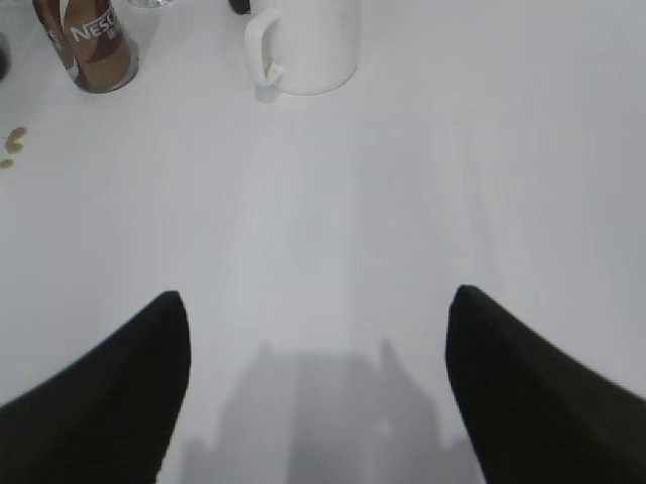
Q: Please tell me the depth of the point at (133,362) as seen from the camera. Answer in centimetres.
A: 8.9 cm
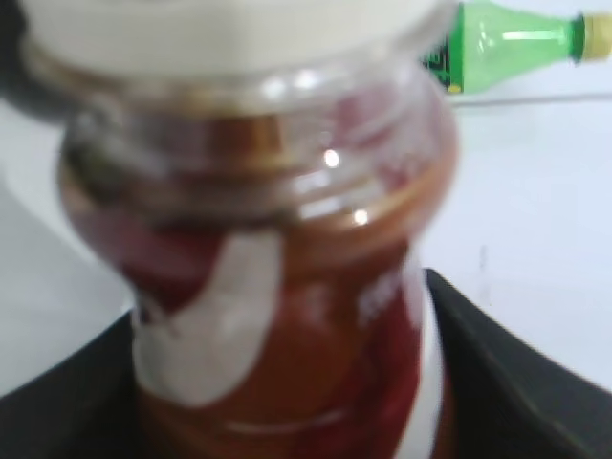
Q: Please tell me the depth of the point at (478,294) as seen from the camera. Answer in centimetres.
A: 32.3 cm
